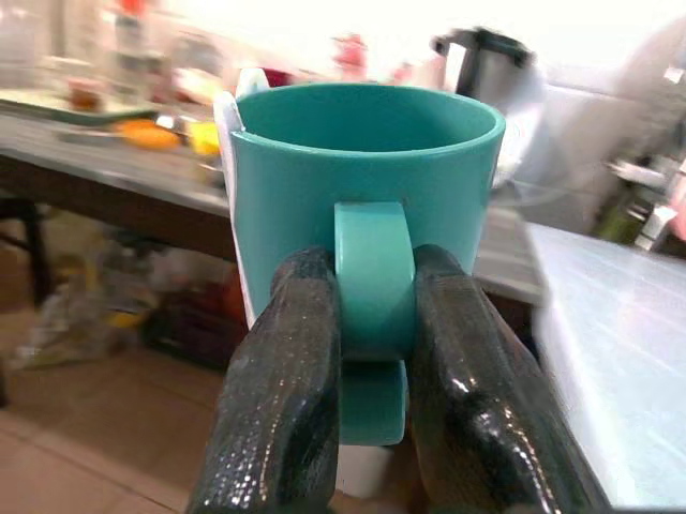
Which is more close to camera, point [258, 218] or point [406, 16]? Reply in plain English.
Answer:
Point [258, 218] is closer to the camera.
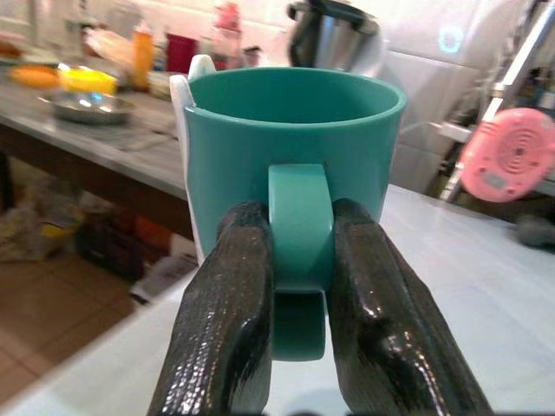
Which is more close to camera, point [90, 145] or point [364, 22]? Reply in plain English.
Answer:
Point [90, 145] is closer to the camera.
